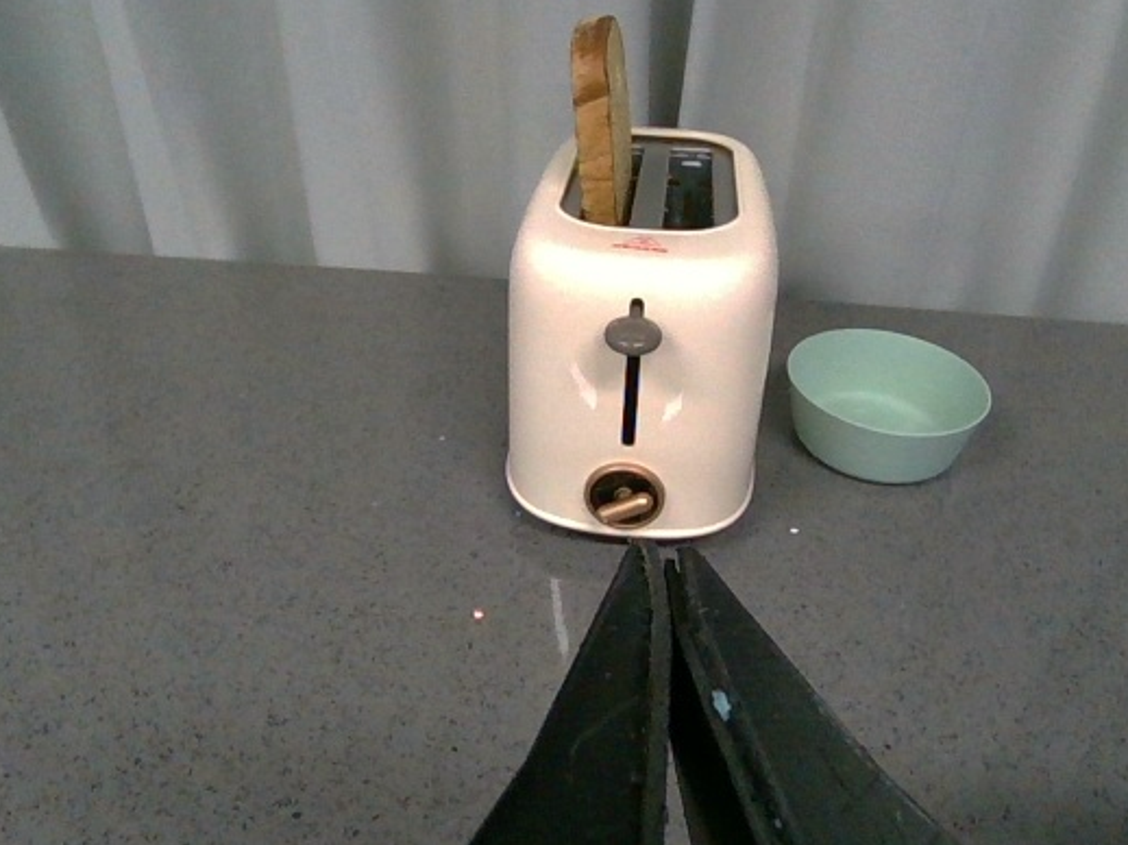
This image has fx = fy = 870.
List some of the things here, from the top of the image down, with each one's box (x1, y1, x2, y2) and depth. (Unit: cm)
brown bread slice: [571, 15, 632, 226], 40.4 cm
cream toaster: [505, 128, 777, 538], 35.3 cm
light green bowl: [788, 329, 991, 483], 57.4 cm

